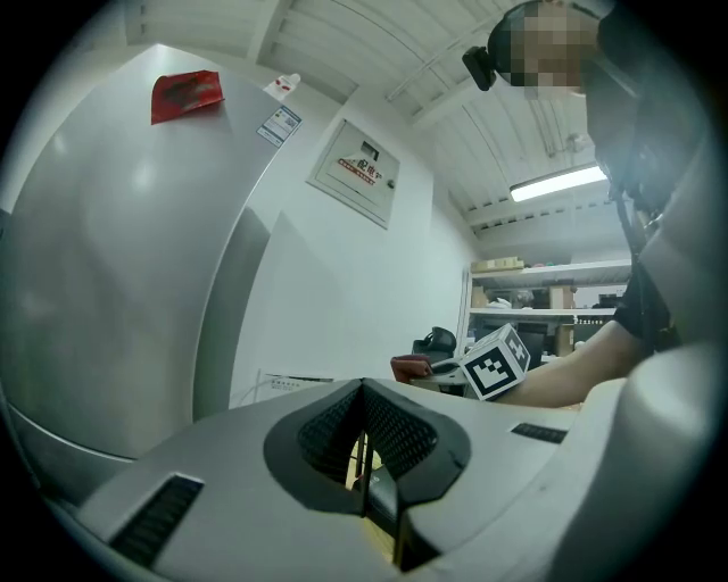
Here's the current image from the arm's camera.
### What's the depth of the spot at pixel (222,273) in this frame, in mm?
494 mm

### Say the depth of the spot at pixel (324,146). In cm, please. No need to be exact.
69 cm

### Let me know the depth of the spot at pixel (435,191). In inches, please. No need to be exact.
66 in

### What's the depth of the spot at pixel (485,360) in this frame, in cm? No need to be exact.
18 cm

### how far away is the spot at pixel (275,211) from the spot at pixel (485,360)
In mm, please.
758 mm

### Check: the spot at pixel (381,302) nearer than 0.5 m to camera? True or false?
false

